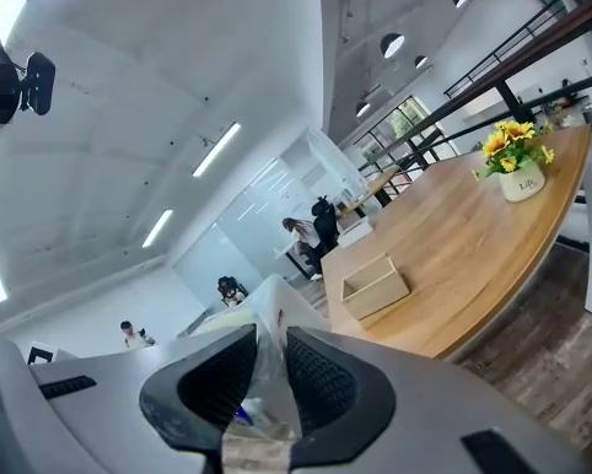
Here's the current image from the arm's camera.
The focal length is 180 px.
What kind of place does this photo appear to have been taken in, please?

It appears to be a bright indoor office or workshop with white walls and a high ceiling.

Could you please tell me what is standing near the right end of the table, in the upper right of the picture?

A white pot of yellow flowers

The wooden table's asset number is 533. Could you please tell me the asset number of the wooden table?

533

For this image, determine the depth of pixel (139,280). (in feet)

12 feet

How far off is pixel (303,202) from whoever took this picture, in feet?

13 feet

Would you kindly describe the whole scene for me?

The view is tilted, with dark gripper fingers at the bottom and a wooden table on the right holding an open wooden box and a pot of yellow flowers. Several people are in the background of a bright room with white walls. Long lights hang from the ceiling, and a dark railing runs along the upper right.

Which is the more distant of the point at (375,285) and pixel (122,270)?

Pixel (122,270)

